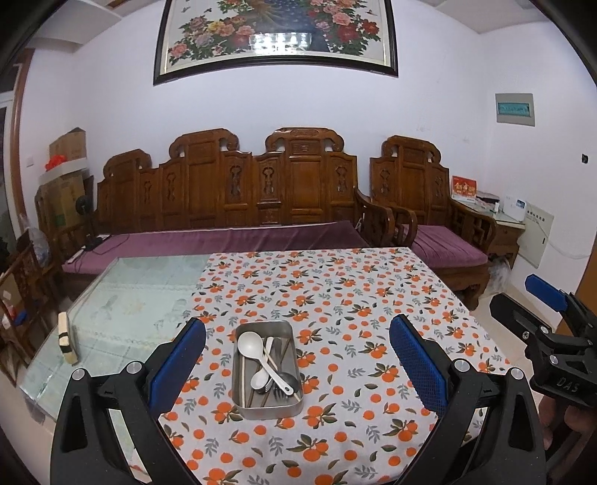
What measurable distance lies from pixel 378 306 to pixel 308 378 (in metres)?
0.301

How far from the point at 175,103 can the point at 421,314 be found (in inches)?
73.86

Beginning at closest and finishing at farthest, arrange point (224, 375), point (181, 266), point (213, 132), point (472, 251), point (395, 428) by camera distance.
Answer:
point (395, 428)
point (224, 375)
point (181, 266)
point (472, 251)
point (213, 132)

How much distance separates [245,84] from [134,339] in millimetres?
1569

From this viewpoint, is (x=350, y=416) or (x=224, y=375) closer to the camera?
(x=350, y=416)

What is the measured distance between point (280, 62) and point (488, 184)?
6.630ft

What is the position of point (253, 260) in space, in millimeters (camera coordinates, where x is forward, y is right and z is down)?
(849, -165, 24)

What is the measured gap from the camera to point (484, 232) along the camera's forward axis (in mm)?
1137

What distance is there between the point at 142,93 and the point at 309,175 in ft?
4.938

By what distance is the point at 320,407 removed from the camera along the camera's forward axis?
13.81 inches

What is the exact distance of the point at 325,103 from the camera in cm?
130.9

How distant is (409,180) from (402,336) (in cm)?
169.5

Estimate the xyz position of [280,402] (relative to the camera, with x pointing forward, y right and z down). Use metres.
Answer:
(0.360, -0.033, 0.275)

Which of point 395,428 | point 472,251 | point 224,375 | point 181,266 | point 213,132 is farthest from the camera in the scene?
point 213,132

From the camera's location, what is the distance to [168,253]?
1.137m

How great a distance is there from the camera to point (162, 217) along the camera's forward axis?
1.451 m

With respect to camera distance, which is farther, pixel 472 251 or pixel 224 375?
pixel 472 251

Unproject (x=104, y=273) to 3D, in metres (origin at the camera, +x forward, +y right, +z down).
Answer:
(0.717, -0.826, 0.084)

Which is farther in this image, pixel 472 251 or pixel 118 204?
pixel 118 204

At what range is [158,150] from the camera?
1.352m

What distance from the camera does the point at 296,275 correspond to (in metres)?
0.755

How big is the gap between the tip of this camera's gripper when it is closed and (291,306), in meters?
0.500

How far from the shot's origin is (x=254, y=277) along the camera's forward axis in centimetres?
74.5

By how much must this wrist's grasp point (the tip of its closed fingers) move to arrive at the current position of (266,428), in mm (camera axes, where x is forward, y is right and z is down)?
(181, -55, 267)

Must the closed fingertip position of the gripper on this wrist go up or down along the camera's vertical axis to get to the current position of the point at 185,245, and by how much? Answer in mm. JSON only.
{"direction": "up", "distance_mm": 85}

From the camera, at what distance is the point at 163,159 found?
1387mm

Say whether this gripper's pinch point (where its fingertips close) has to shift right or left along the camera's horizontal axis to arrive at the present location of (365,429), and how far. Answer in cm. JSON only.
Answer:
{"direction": "right", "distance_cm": 11.8}
